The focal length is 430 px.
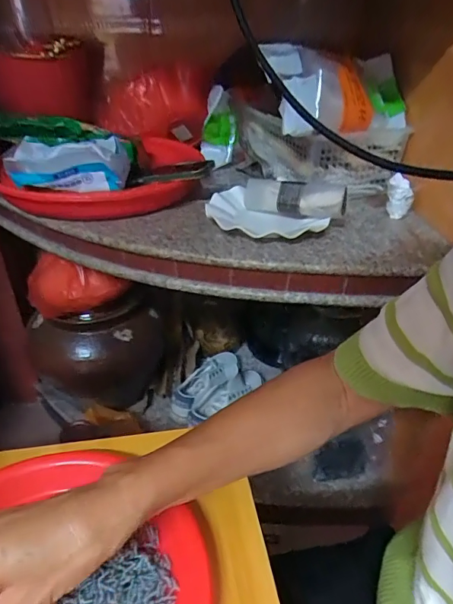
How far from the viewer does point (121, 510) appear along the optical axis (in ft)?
0.859

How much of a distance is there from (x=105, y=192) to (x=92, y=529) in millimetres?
476

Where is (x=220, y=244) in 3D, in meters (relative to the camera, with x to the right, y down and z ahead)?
(-0.008, -0.079, 0.595)

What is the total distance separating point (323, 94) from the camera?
2.058 ft

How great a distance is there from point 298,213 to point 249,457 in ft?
1.359

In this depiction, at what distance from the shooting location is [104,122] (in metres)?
0.838

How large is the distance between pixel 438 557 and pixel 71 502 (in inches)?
9.14

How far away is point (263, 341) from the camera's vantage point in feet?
4.051

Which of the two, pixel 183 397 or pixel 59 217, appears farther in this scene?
pixel 183 397

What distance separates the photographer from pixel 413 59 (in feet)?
2.491

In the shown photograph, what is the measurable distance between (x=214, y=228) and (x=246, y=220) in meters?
0.063

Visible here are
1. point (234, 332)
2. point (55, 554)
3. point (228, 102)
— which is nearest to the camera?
point (55, 554)

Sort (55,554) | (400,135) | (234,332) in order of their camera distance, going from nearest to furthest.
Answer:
1. (55,554)
2. (400,135)
3. (234,332)

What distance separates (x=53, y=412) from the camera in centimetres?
106.7

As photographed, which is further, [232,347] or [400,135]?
[232,347]

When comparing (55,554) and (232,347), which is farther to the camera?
(232,347)

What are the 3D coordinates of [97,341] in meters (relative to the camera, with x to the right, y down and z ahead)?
(-0.258, 0.080, 0.865)

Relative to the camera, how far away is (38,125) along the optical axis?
0.685 m

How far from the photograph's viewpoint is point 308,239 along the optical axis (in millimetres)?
606

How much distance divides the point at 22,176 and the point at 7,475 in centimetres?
40.1

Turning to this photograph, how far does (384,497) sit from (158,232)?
0.679 metres

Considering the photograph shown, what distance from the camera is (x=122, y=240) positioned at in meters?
0.595

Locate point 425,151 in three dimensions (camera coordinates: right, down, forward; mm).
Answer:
(333, -252, 722)
